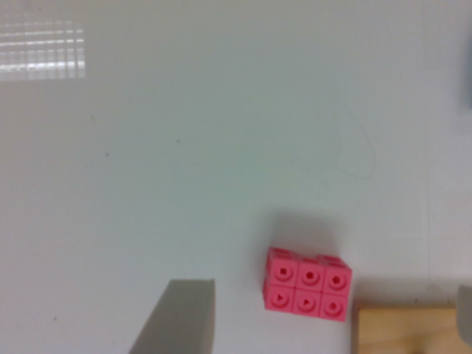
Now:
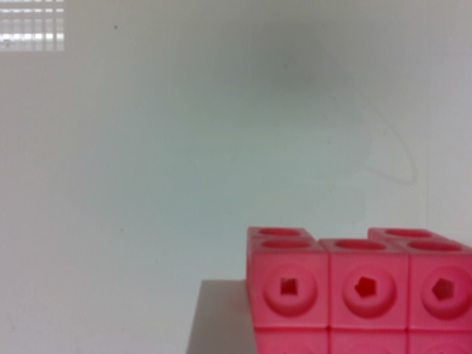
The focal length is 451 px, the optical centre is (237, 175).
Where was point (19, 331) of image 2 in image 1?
[117, 342]
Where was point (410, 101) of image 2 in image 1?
[375, 181]
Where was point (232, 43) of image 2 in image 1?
[254, 147]
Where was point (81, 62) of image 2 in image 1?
[155, 163]
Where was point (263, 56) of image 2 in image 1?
[275, 155]
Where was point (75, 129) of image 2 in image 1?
[152, 207]
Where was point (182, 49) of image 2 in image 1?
[221, 152]
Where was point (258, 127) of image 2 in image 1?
[273, 201]
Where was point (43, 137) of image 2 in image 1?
[131, 213]
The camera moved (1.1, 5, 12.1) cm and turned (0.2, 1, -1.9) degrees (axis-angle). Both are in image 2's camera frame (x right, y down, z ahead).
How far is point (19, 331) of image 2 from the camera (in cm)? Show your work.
Match in image 1: (117, 342)
Lens distortion: small
Without the rotation = (117, 342) rotated by (-0.2, -1, 1.9) degrees = (103, 340)
Disparity in x = 103 − 19 = 84 px
Pixels from centre = 103 − 237 = -134 px
Depth = (focal length × move right − pixels from centre × move ahead) ÷ disparity = (451 × 1.1 − (-134) × 12.1) ÷ 84 = (496.1 − (-1621.4)) ÷ 84 = 2117.5 ÷ 84 = 25.2 cm
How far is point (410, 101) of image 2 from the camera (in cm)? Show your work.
Match in image 1: (375, 181)
Lens distortion: small
Without the rotation = (375, 181) rotated by (-0.2, -1, 1.9) degrees = (366, 187)
Disparity in y = 187 − 101 = 86 px
Pixels from centre = 187 − 175 = 12 px
Depth = (focal length × move down − pixels from centre × move ahead) ÷ disparity = (451 × 5 − 12 × 12.1) ÷ 86 = (2255 − 145.2) ÷ 86 = 2109.8 ÷ 86 = 24.5 cm
